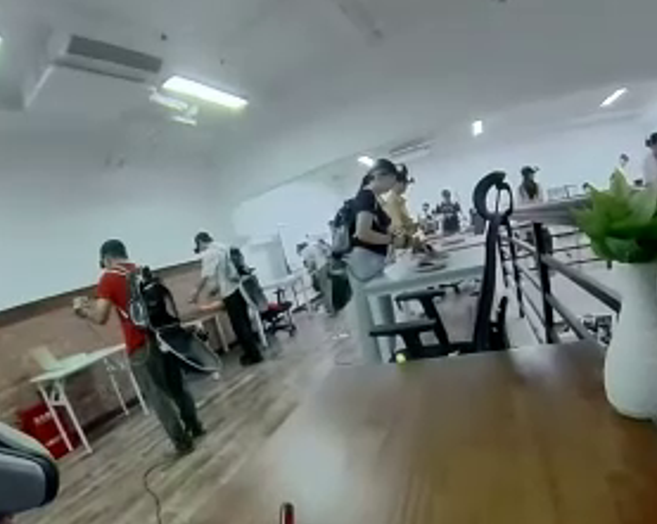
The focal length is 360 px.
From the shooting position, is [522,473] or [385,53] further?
[385,53]

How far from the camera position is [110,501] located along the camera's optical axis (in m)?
1.510

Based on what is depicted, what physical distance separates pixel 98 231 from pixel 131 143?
124.7 centimetres

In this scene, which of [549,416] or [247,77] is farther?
[247,77]

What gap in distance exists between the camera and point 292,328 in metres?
4.976

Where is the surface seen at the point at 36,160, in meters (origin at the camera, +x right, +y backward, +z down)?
(-2.729, -2.889, -1.161)

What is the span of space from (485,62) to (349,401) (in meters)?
4.277

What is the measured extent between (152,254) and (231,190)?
4.977 feet

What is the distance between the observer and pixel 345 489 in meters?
0.388

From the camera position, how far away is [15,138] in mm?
2706

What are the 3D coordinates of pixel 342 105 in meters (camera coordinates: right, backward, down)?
(0.189, -4.283, -1.838)

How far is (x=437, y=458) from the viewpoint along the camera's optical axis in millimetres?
414

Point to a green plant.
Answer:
[634,224]

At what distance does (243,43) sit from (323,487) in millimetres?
3987

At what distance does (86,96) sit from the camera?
2.340 m

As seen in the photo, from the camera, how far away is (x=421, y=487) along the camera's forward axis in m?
0.365

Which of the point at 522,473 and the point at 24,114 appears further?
the point at 24,114

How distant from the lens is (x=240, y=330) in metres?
3.876
